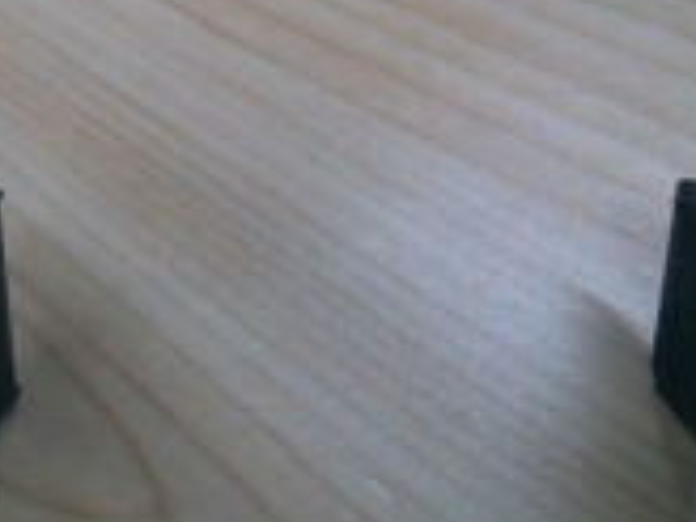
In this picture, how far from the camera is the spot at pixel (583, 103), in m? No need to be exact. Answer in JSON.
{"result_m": 0.12}

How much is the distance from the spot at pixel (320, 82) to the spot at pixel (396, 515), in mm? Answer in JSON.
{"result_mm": 55}

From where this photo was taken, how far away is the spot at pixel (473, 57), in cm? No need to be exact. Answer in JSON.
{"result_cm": 12}

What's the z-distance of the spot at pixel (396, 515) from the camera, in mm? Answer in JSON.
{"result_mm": 99}

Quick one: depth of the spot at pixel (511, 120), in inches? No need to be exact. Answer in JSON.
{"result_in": 5}

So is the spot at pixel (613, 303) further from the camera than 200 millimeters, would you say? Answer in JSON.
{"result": false}

